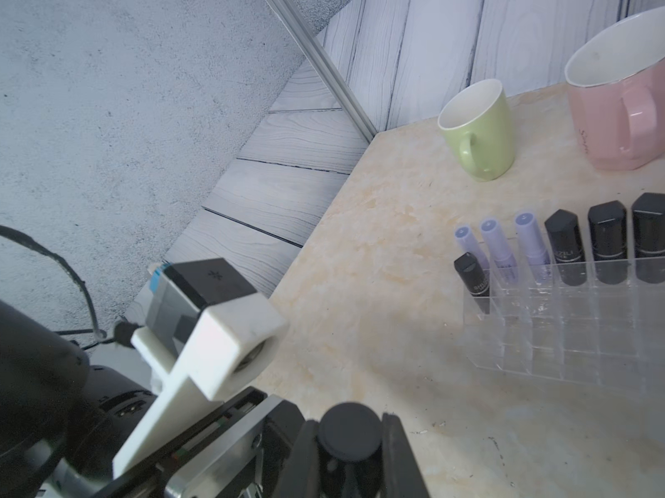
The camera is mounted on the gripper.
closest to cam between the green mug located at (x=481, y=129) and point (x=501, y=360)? point (x=501, y=360)
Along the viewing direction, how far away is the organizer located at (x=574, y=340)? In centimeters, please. about 23.3 cm
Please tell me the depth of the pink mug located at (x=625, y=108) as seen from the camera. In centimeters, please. about 22.5 cm
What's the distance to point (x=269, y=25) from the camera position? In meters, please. about 0.613 m
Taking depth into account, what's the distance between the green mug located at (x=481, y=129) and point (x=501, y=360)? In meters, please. about 0.255 m
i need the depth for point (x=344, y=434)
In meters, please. about 0.075 m
